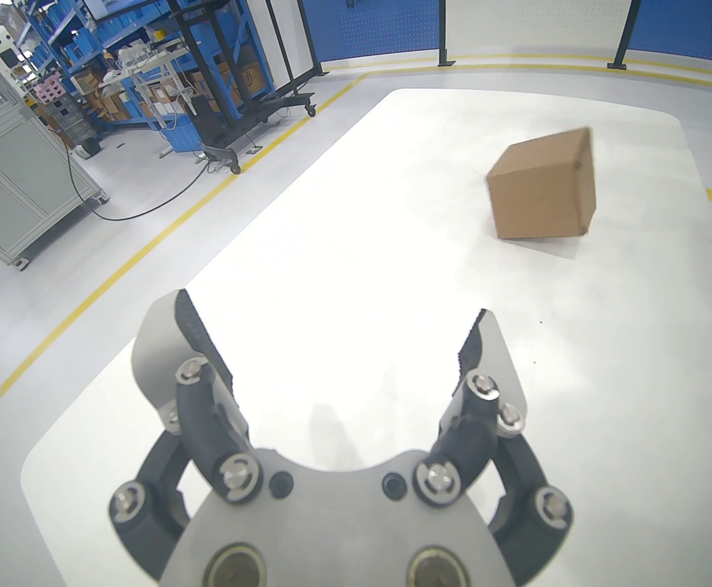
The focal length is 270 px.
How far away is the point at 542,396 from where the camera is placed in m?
0.212

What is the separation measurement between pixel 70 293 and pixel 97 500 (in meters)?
2.020

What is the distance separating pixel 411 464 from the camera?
0.062 meters

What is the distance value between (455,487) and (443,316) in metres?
0.232

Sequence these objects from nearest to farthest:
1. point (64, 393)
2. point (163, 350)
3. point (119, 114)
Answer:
point (163, 350) → point (64, 393) → point (119, 114)

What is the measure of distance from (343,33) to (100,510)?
402.0 centimetres

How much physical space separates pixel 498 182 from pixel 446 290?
0.126m

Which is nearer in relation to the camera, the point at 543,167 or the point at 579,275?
the point at 543,167

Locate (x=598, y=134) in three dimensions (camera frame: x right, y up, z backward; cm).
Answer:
(44.0, 28.0, -41.4)

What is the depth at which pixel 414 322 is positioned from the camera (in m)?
0.276

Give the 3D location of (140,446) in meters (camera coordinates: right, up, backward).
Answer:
(-0.193, -0.143, -0.246)

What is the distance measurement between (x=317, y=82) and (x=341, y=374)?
386.2 centimetres

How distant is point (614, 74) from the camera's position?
1.816m

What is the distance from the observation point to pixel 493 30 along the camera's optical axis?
2.144m

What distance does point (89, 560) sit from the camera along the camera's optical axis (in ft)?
0.623

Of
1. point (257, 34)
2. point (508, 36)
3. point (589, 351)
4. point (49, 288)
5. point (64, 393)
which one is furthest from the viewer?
point (257, 34)

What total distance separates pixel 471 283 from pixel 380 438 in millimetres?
188

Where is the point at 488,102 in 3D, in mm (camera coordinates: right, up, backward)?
(315, 418, -541)

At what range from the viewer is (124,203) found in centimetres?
223.6

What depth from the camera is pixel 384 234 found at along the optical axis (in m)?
0.362

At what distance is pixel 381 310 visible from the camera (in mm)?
291

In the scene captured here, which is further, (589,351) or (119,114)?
(119,114)

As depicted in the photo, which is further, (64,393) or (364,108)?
(364,108)
